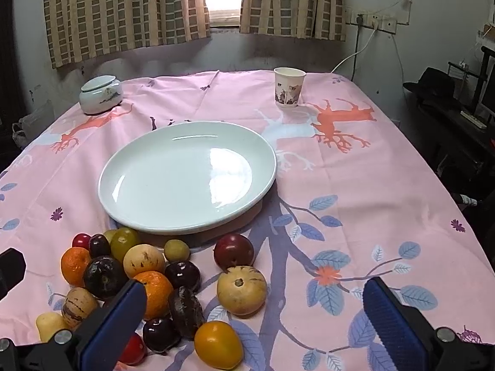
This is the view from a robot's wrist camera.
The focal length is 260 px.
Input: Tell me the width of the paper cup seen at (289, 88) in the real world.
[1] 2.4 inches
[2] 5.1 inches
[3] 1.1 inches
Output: 1
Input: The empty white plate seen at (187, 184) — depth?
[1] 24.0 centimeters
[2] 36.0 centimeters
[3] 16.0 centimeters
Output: 2
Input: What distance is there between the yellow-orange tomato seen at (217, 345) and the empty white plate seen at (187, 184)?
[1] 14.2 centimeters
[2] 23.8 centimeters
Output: 2
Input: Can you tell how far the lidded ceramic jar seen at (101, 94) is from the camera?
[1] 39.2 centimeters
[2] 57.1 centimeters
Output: 2
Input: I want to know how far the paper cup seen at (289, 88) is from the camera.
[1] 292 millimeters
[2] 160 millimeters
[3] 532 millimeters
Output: 3
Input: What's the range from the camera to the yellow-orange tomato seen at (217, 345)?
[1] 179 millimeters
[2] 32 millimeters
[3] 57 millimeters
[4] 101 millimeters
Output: 1
